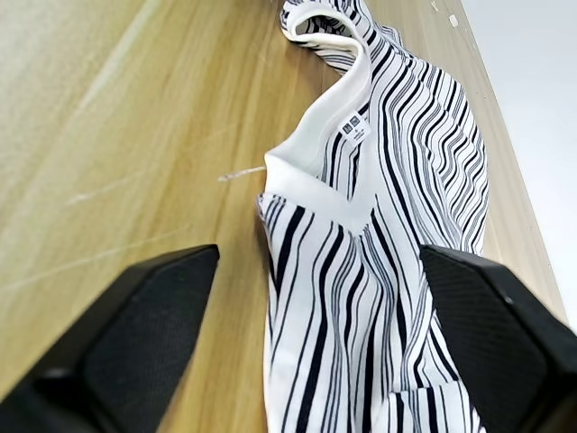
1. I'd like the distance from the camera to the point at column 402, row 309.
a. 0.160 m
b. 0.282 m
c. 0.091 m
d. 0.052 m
a
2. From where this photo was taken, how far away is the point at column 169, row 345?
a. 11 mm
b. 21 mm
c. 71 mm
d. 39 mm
c
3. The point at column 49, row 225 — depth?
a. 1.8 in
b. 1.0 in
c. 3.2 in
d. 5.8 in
c
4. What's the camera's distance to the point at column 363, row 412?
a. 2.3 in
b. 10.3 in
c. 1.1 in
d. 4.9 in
d
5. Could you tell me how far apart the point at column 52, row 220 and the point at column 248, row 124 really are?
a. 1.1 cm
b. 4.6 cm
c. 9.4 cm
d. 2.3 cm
c
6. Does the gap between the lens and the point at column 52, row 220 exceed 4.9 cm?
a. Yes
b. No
a
